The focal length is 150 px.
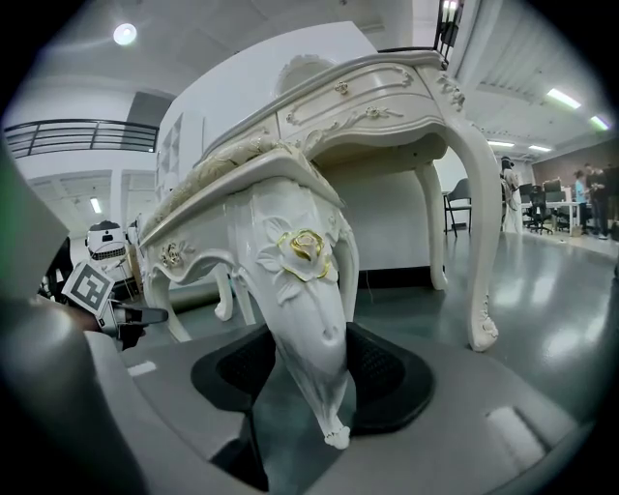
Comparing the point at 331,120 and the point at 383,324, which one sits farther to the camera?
the point at 383,324

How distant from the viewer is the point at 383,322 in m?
0.405

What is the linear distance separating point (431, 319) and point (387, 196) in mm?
550

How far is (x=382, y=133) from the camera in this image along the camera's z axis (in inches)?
10.58

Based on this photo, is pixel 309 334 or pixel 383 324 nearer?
pixel 309 334

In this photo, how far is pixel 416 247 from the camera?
2.045ft

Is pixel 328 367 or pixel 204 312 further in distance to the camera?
pixel 204 312

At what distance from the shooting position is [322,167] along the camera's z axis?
64.4 cm

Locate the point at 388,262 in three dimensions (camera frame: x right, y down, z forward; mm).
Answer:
(420, 80, 701)

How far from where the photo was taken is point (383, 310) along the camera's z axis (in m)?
0.480

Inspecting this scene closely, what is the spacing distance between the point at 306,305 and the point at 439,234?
70.5cm

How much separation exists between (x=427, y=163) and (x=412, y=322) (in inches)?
22.78

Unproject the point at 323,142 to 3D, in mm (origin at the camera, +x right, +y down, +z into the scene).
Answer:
(45, -281, 346)

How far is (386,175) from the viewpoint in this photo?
612 mm

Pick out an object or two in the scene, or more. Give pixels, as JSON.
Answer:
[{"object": "table", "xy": [387, 105]}]

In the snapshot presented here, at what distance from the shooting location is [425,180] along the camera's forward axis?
46.5cm

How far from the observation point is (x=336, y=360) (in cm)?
7.7

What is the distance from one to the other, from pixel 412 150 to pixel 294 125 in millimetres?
434
